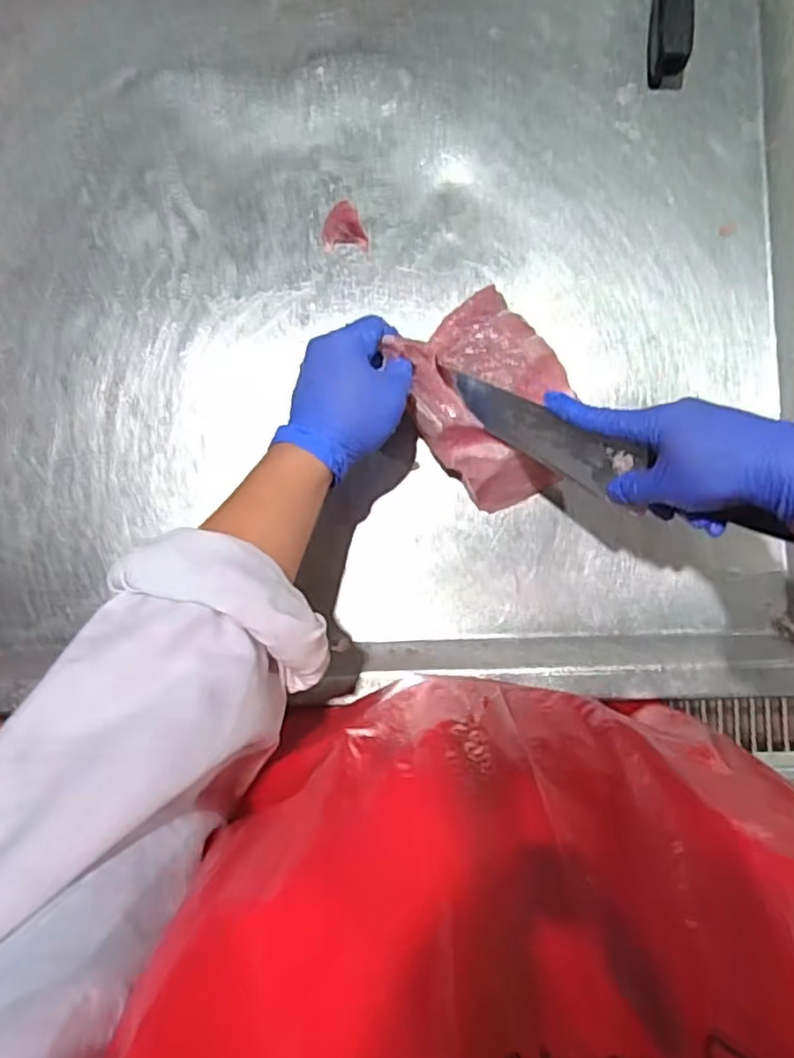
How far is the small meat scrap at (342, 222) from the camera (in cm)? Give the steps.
Opposite edges: (345, 199), (344, 246)
True span ≈ 4.1 cm
Apparent span = sqrt((345 - 344)^2 + (246 - 199)^2) = 47 px
Focal length ≈ 670 px
Depth = focal length * true span / apparent span = 670 * 4.1 / 47 = 58.4 cm
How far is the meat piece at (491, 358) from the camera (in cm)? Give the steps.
Opposite edges: (447, 314), (540, 493)
True span ≈ 16.0 cm
Apparent span = sqrt((540 - 447)^2 + (493 - 314)^2) = 202 px
Depth = focal length * true span / apparent span = 670 * 16.0 / 202 = 53.1 cm
